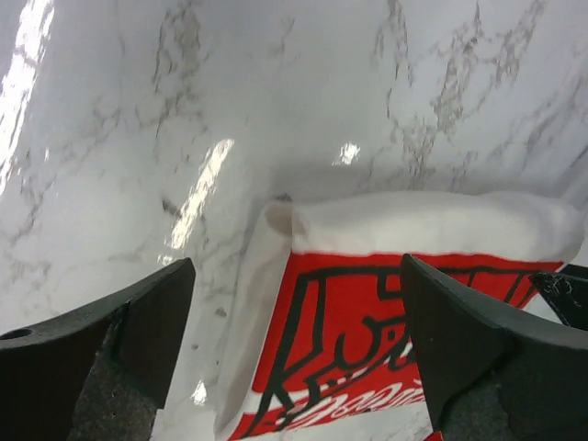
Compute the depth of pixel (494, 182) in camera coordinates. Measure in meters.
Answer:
0.282
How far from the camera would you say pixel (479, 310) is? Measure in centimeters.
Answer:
8.9
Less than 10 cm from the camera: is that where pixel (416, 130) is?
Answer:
No
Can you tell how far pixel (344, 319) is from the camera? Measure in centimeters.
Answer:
21.9
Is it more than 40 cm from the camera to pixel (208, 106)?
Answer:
No
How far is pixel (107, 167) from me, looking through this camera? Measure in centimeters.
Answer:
16.7
